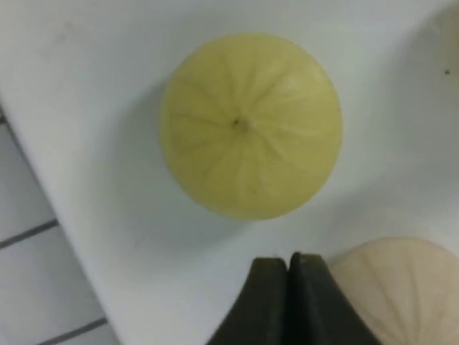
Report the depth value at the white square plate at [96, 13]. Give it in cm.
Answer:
20.0 cm.
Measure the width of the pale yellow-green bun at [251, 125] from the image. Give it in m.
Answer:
0.054 m.
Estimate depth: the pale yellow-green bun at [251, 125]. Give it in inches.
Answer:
6.4 in.
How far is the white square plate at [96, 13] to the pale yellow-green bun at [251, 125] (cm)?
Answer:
7.3 cm.
